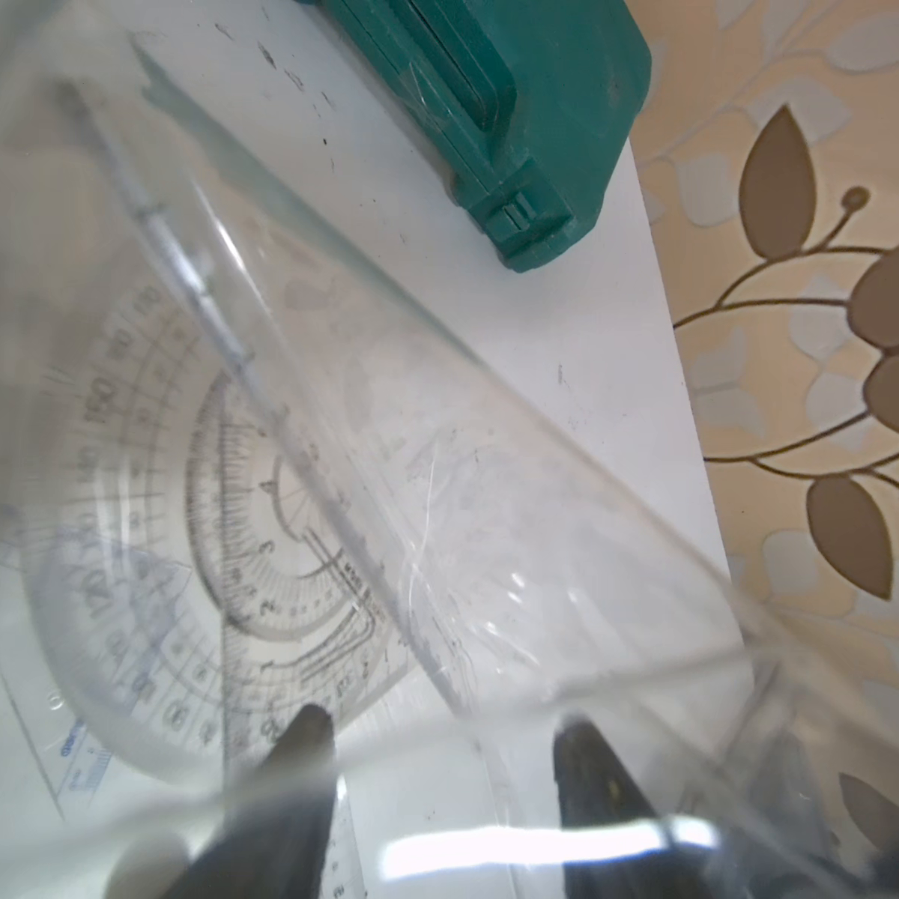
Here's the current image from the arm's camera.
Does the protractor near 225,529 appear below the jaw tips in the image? No
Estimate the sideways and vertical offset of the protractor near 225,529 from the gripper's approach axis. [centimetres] Left 8.7 centimetres, then down 2.8 centimetres
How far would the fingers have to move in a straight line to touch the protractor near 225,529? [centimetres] About 13.6 centimetres
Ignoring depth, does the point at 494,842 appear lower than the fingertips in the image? Yes
